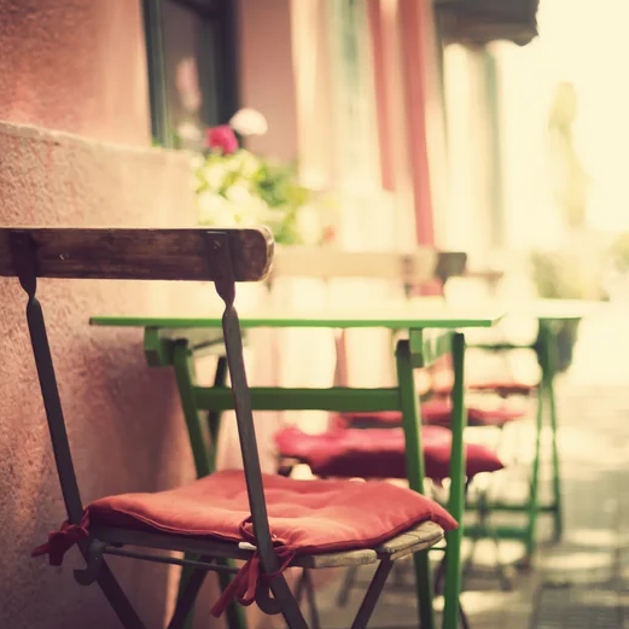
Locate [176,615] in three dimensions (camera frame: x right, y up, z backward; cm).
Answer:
(-31, -69, -273)

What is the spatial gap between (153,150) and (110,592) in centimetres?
146

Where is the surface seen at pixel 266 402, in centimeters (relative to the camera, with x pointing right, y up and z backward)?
(-12, -23, -307)

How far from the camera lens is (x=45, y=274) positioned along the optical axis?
242 centimetres

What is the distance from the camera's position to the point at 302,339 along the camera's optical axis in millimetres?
5027

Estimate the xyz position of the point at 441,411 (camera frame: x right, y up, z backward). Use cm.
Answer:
(51, -39, -484)

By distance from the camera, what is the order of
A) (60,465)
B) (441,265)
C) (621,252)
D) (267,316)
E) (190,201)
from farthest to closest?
(621,252)
(441,265)
(190,201)
(267,316)
(60,465)

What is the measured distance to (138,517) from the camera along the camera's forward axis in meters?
2.50

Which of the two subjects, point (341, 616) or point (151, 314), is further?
point (341, 616)

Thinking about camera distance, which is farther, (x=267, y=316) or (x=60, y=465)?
(x=267, y=316)

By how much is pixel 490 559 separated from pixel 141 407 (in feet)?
7.88

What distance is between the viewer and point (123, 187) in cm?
336

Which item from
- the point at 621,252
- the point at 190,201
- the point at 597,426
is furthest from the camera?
the point at 621,252

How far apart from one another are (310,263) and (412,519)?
6.49 feet

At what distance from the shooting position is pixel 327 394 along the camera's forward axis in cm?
304

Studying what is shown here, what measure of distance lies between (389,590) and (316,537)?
104 inches

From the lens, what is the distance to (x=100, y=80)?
138 inches

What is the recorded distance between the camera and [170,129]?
17.3 ft

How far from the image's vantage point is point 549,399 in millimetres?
5297

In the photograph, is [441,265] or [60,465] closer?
[60,465]

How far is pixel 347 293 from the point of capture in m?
5.99

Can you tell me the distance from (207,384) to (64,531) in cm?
141

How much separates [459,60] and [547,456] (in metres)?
8.46
